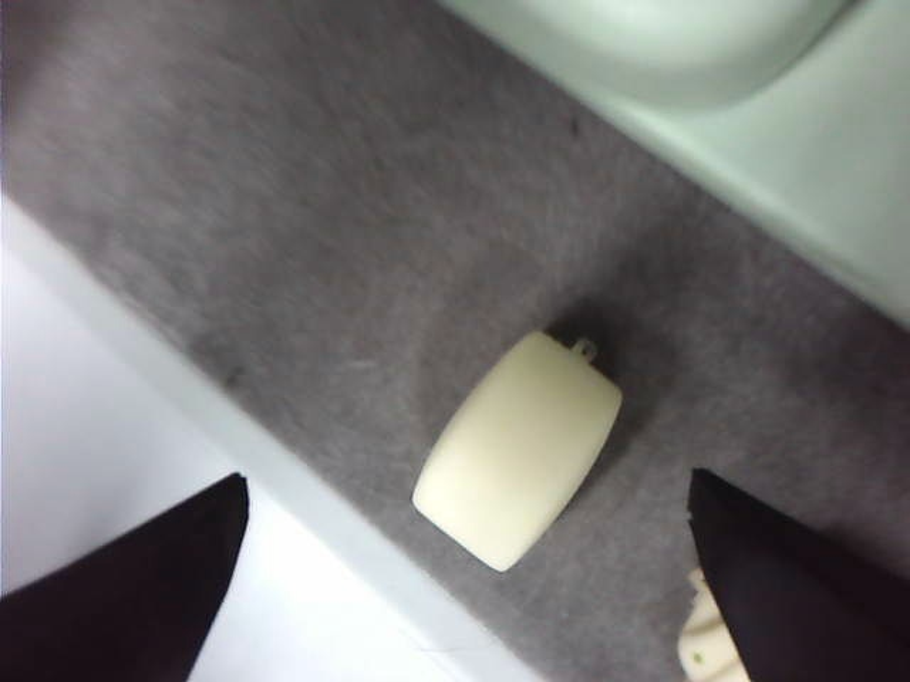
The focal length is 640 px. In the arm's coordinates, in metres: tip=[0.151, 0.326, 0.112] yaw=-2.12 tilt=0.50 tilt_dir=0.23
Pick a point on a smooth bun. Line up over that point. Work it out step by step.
Smooth bun: pixel (519, 448)
Spot straight below the gripper: (525, 454)
Offset right in the image ≈ -0.002 m
Offset up in the image ≈ 0.001 m
Image right, in the arm's axes = (cos(yaw), sin(yaw)) = (cos(-2.12), sin(-2.12)) = (-0.522, -0.853)
Image up, in the arm's axes = (-sin(yaw), cos(yaw)) = (0.853, -0.522)
Move = offset right × image right + offset up × image up = -0.002 × (-0.522, -0.853) + 0.001 × (0.853, -0.522) = (0.002, 0.001) m
Target = tip + move = (0.151, 0.326) + (0.002, 0.001) = (0.153, 0.327) m
Length of the move = √(0.002² + 0.001²) = 0.002 m
Lined up to begin with (within 0.02 m)? 0.002 < 0.02, so yes
